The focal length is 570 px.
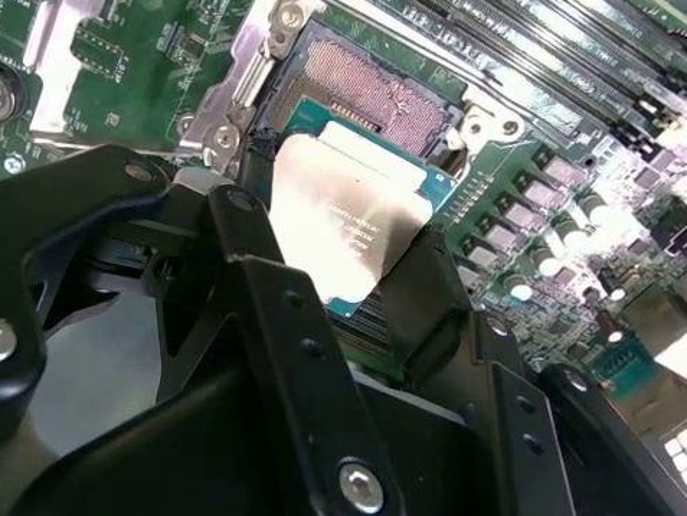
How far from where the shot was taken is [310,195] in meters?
0.15

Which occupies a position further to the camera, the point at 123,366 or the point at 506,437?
the point at 123,366

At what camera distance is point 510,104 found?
19.1 cm

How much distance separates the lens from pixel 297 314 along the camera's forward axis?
8.6 cm

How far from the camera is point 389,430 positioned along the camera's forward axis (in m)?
0.09

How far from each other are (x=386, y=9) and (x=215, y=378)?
136 millimetres

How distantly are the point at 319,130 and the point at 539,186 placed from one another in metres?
0.09

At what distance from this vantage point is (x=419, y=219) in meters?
0.16

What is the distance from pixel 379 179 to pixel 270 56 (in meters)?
0.06

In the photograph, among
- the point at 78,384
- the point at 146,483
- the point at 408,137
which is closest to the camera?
the point at 146,483

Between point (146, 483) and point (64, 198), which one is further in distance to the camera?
point (64, 198)

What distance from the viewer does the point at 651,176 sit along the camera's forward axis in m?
0.21

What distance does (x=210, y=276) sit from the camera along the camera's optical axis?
0.11 meters

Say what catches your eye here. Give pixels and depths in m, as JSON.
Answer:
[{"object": "cpu cover", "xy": [66, 25], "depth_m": 0.128}]

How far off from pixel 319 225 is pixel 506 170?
0.284 feet

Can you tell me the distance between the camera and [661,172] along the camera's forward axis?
20.5 cm

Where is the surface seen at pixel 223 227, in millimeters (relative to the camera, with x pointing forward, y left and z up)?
(106, 23, 6)

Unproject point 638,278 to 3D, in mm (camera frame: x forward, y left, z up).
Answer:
(228, -113, -8)
